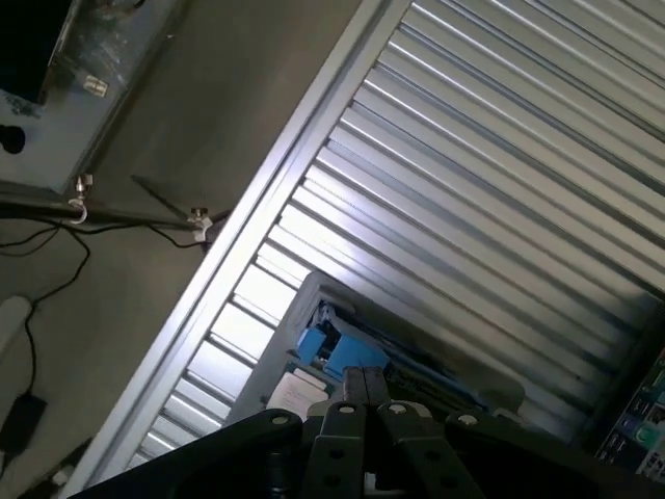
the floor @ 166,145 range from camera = 120 cm.
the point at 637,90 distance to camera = 35 cm.
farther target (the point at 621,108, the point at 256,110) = The point at 256,110.
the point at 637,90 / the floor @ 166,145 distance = 114 cm.
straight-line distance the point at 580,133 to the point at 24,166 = 123 cm.
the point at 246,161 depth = 119 cm.
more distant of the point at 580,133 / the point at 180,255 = The point at 180,255.
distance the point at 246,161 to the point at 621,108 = 99 cm.
